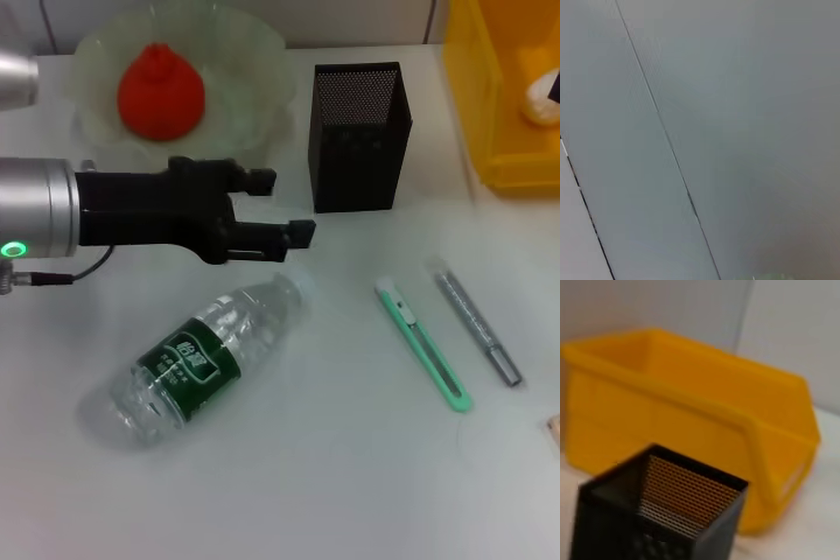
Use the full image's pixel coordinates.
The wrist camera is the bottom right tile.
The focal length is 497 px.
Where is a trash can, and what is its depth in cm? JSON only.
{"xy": [689, 418], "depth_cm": 40.5}
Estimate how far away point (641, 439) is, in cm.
43.2
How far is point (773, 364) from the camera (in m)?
0.802
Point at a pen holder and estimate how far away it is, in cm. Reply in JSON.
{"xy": [653, 530], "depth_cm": 25.1}
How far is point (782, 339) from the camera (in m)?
0.786
